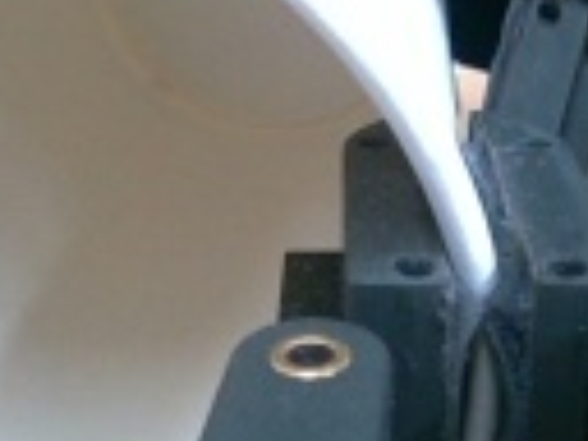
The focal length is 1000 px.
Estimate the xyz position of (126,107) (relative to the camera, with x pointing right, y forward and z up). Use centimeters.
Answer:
(-3.1, 18.4, 2.1)

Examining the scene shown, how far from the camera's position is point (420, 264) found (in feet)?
0.261

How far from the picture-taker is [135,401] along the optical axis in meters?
0.162

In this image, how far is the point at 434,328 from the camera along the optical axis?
0.249 ft

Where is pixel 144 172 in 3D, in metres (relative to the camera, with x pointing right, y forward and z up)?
(-0.027, 0.183, 0.009)

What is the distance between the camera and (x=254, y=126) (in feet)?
0.612

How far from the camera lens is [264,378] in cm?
6.9

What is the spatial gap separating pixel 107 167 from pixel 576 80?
92mm

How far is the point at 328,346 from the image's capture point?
7.2cm

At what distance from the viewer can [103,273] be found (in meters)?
0.174

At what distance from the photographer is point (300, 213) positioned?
0.575 feet

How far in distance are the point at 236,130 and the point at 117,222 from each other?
2.8 centimetres

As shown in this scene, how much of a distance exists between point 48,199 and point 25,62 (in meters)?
0.024

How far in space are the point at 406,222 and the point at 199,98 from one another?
0.354 feet

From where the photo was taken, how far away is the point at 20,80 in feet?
0.557

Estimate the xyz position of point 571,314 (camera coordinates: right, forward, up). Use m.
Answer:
(0.021, 0.074, -0.007)

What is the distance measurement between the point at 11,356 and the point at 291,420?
10.9cm
